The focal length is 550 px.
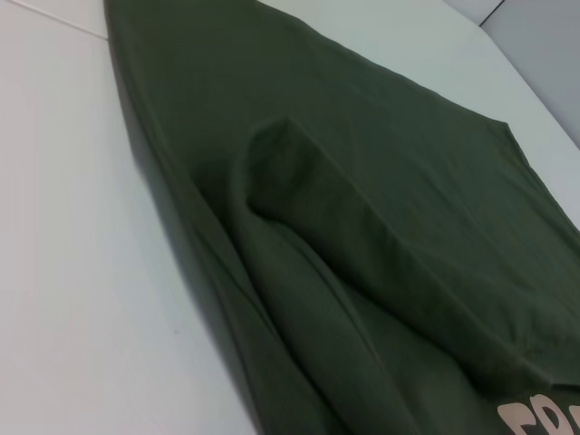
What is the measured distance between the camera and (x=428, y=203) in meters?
0.413

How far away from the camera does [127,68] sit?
0.975 ft

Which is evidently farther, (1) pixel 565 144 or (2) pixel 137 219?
(1) pixel 565 144

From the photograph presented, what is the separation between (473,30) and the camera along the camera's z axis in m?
1.026

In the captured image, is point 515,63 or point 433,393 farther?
point 515,63

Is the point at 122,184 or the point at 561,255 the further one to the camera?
the point at 561,255

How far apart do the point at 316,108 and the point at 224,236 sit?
192 millimetres

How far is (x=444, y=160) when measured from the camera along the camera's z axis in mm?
497

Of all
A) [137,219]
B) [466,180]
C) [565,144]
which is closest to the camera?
[137,219]

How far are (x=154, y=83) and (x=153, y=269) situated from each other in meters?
0.127

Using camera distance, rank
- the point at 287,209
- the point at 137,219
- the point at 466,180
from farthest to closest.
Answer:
the point at 466,180, the point at 287,209, the point at 137,219

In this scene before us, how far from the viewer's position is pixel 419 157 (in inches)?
18.24

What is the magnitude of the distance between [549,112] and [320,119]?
71.6cm

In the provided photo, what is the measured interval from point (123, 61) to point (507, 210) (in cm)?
37.0

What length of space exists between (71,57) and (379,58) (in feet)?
1.262

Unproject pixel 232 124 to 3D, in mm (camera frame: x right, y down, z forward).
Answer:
(-30, -57, 323)

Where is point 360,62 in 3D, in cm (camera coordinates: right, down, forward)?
(7.2, -15.1, 52.5)

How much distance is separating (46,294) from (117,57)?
0.527ft

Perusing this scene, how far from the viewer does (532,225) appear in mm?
528

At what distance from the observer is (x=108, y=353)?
0.186 m

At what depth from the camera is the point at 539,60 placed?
3.254 feet

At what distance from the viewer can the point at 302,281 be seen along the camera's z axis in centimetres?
25.3

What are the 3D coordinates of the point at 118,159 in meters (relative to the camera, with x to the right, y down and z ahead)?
(-0.074, -0.027, 0.248)
